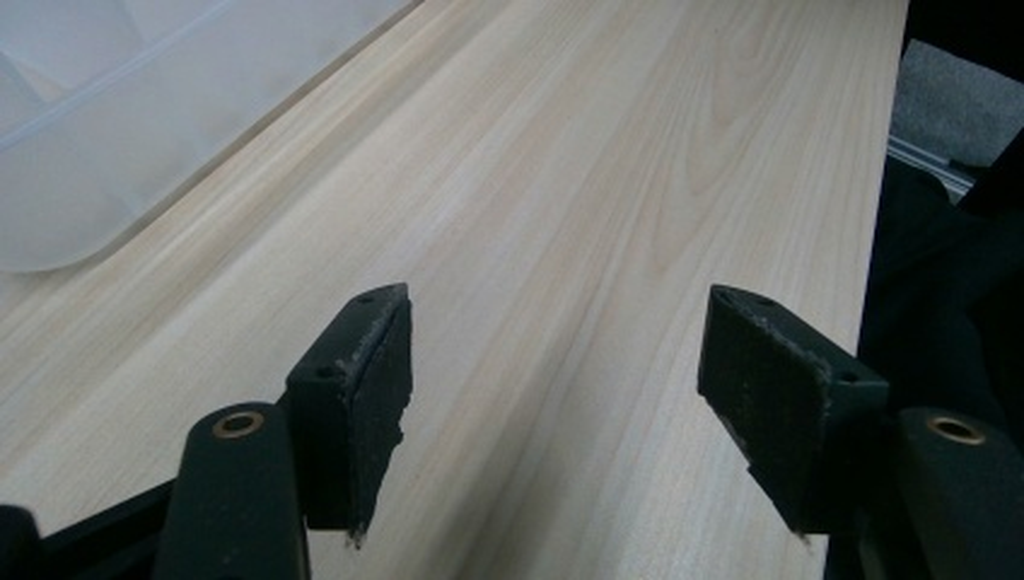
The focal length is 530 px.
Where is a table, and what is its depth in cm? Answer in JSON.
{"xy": [580, 182], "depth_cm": 19.2}
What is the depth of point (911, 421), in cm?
6.1
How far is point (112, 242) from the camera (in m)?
0.156
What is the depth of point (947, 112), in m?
1.394
